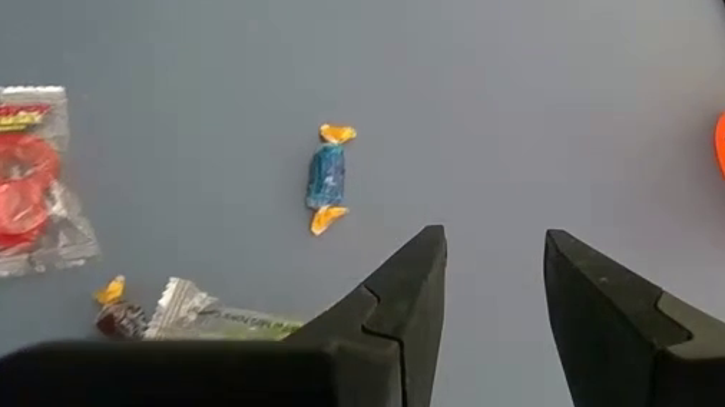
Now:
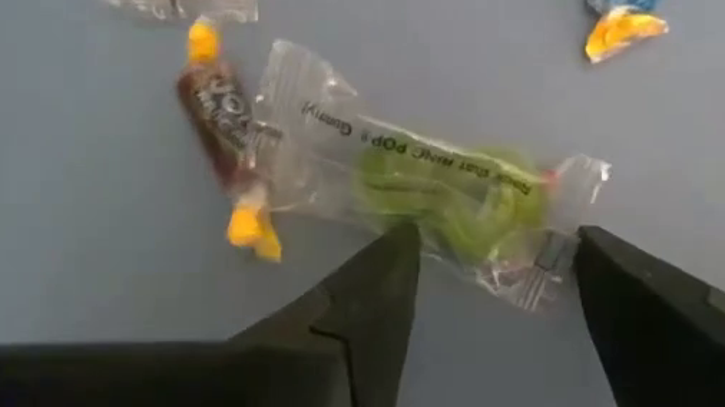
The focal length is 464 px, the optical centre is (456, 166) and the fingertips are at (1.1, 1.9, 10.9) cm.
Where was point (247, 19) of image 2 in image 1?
[85, 261]
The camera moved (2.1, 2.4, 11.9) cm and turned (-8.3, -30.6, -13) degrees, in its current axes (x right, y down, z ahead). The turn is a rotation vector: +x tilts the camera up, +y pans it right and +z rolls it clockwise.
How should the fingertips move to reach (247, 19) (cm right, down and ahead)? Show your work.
In image 1: (85, 261)
Lens distortion: small
Corrected for the turn = (85, 261) rotated by (8.3, 30.6, 13) degrees = (389, 137)
Parallax in x = 389 - 247 = 142 px
Pixels from centre = 389 - 456 = -67 px
Depth = (focal length * move right - pixels from centre * move ahead) / parallax = (464 * 2.1 - (-67) * 11.9) / 142 = (974.4 - (-797.3)) / 142 = 1771.7 / 142 = 12.5 cm
Right of the camera = (x - centre x) * depth / focal length = (247 - 456) * 12.5 / 464 = -5.6 cm
Down from the camera = (y - centre y) * depth / focal length = (19 - 166) * 12.5 / 464 = -4.0 cm
From the fingertips = (right, down, depth) - fingertips = (-5.6, -4.0, 12.5) - (1.1, 1.9, 10.9) = (-6.7, -5.9, 1.6) cm
Between the fingers? no
